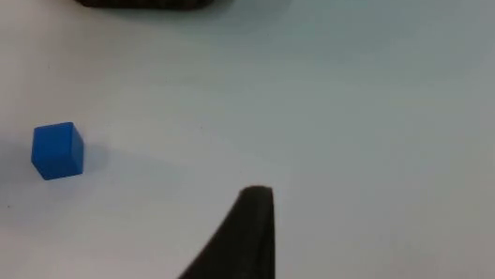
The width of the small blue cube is 38 millimetres.
